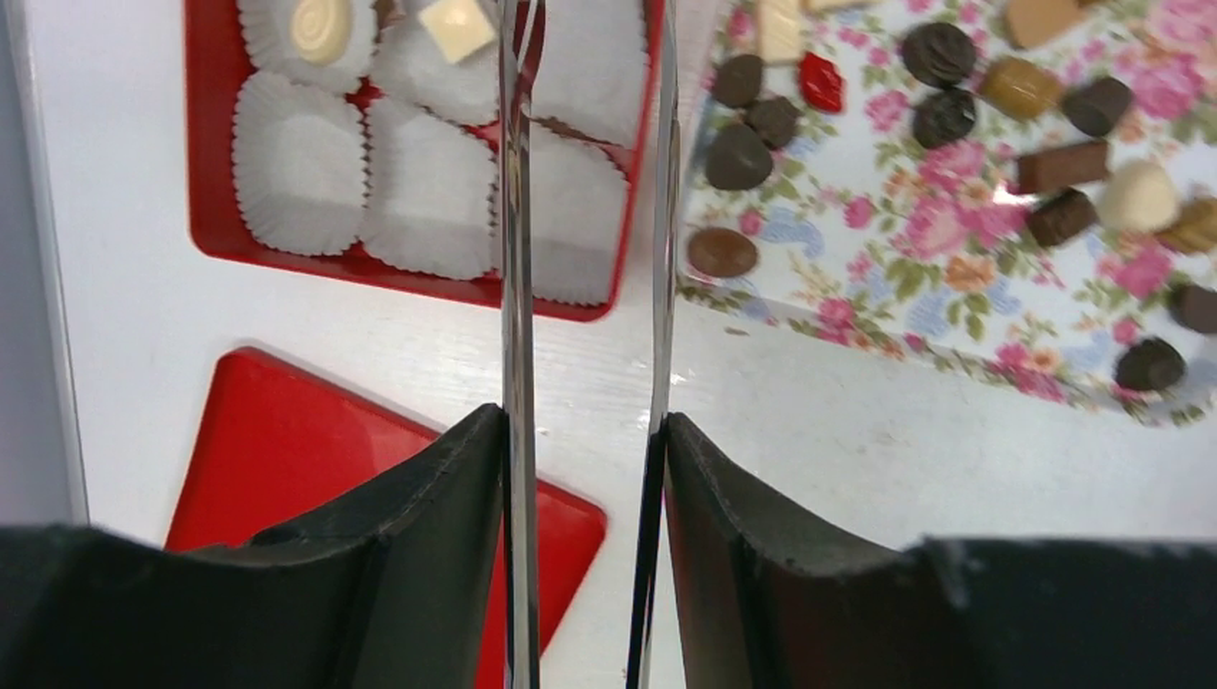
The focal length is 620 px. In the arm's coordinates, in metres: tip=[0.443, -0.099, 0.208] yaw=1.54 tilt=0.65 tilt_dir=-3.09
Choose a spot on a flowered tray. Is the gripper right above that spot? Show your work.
Flowered tray: at (906, 273)
Where the gripper would land: (621, 297)
Error right in the image ≈ 0.148 m
Error up in the image ≈ 0.017 m
Image right, in the arm's axes = (cos(yaw), sin(yaw)) = (cos(1.54), sin(1.54)) = (0.031, 1.000)
Image up, in the arm's axes = (-sin(yaw), cos(yaw)) = (-1.000, 0.031)
Move = error right × image right + error up × image up = 0.148 × (0.031, 1.000) + 0.017 × (-1.000, 0.031) = (-0.012, 0.149) m
Goal = tip + move = (0.443, -0.099) + (-0.012, 0.149) = (0.431, 0.050) m
Length of the move = √((-0.012)² + 0.149²) = 0.149 m
Lined up (within 0.02 m)? 0.149 ≥ 0.02, so no
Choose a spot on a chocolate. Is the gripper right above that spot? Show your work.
Chocolate: at (1067, 165)
Where the gripper would land: (621, 297)
Error right in the image ≈ 0.209 m
Error up in the image ≈ 0.070 m
Image right, in the arm's axes = (cos(yaw), sin(yaw)) = (cos(1.54), sin(1.54)) = (0.031, 1.000)
Image up, in the arm's axes = (-sin(yaw), cos(yaw)) = (-1.000, 0.031)
Move = error right × image right + error up × image up = 0.209 × (0.031, 1.000) + 0.070 × (-1.000, 0.031) = (-0.064, 0.211) m
Goal = tip + move = (0.443, -0.099) + (-0.064, 0.211) = (0.379, 0.112) m
Length of the move = √((-0.064)² + 0.211²) = 0.220 m
Lined up (within 0.02 m)? 0.220 ≥ 0.02, so no
